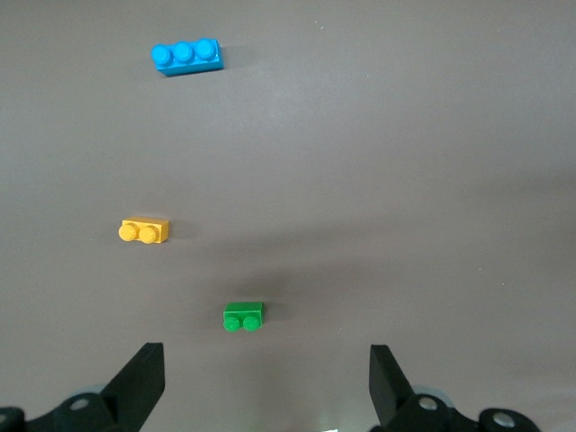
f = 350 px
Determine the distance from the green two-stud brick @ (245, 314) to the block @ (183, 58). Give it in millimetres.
Around 409 millimetres.
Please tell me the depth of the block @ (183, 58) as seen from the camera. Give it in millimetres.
That's 501 millimetres.
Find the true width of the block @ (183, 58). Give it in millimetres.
Around 47 millimetres, I'd say.
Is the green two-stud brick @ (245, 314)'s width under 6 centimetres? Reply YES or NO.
YES
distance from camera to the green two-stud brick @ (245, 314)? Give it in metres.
The green two-stud brick @ (245, 314) sits about 0.584 metres away.
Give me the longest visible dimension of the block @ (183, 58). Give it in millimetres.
It measures roughly 97 millimetres.
